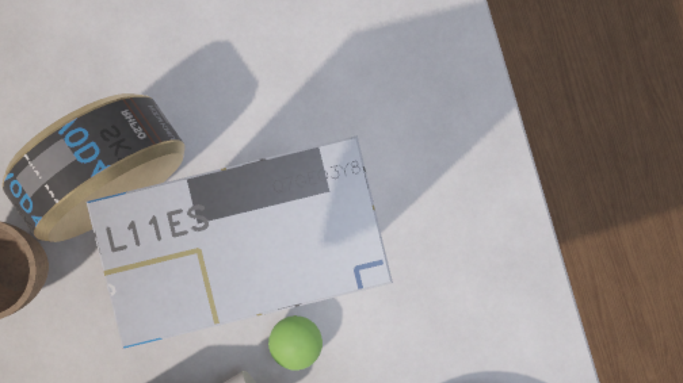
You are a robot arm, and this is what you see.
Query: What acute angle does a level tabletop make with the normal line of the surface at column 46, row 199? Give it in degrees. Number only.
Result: 64
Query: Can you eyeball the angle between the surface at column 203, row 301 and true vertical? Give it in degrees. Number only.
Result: 90
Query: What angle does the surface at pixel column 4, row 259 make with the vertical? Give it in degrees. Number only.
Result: 89
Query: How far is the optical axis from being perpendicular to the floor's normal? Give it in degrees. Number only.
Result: 84
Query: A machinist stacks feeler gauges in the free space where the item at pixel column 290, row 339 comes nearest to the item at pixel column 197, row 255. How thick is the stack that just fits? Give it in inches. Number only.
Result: 0.8
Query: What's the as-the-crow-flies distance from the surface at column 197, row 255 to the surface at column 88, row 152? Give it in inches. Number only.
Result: 3.9
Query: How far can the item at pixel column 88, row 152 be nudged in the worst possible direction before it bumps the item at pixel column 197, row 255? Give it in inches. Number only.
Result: 0.7
